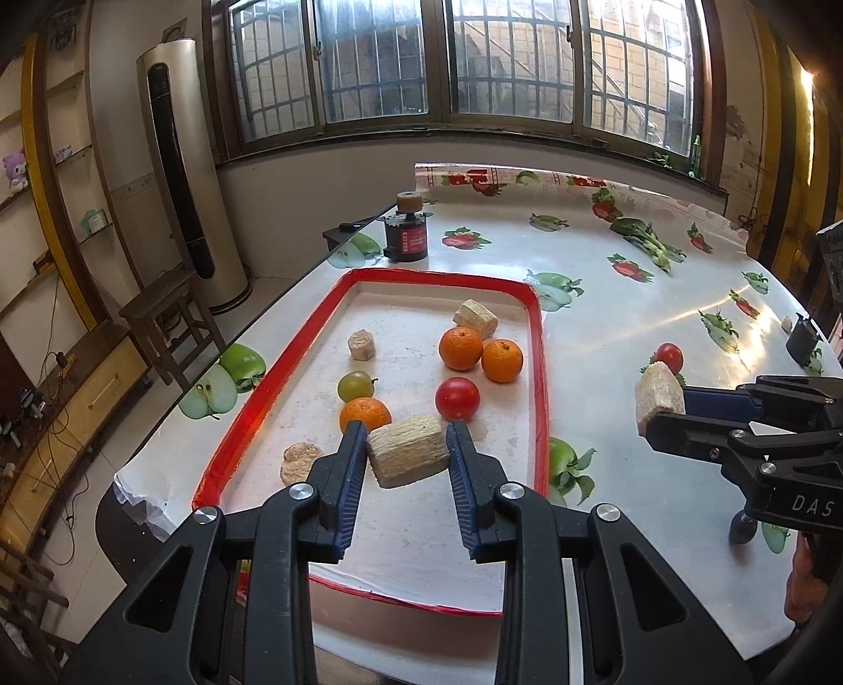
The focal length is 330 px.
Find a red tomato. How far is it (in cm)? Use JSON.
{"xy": [458, 395], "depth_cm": 22.0}
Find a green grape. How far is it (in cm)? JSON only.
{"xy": [355, 383], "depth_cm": 24.0}
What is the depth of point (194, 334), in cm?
148.8
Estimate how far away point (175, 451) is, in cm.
20.2
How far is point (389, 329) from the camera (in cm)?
32.1
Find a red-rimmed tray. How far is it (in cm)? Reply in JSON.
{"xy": [408, 555], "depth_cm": 16.1}
